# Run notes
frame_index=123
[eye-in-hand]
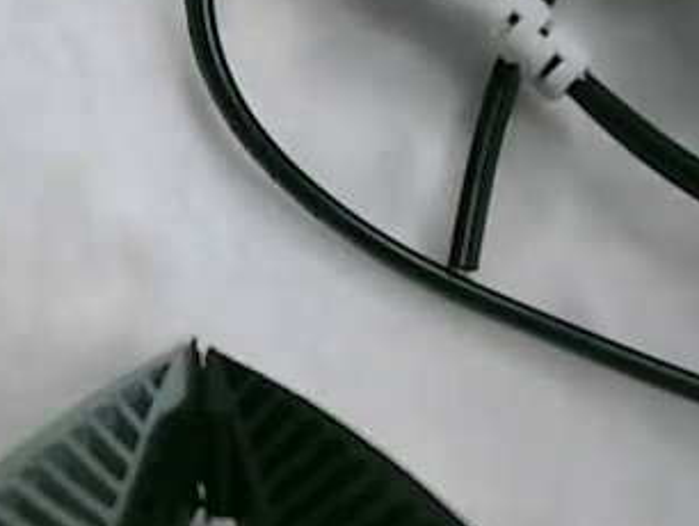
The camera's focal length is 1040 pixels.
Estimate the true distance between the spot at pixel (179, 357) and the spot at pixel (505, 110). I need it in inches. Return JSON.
{"result_in": 2.0}
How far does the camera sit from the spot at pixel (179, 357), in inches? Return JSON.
{"result_in": 5.1}
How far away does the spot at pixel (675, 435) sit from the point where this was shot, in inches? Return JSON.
{"result_in": 4.9}
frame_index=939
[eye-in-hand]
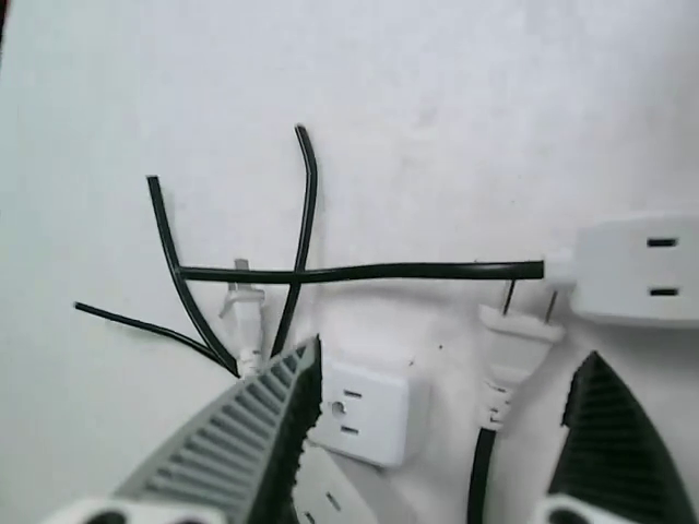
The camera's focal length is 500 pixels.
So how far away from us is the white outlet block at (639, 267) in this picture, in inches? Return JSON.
{"result_in": 5.1}
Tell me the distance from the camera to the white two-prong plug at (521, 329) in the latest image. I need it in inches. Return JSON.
{"result_in": 5.6}
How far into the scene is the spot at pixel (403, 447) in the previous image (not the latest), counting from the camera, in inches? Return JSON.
{"result_in": 5.1}
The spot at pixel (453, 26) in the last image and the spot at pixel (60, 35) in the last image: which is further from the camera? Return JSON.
{"result": "spot at pixel (60, 35) in the last image"}
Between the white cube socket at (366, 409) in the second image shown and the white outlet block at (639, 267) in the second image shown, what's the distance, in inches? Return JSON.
{"result_in": 3.5}
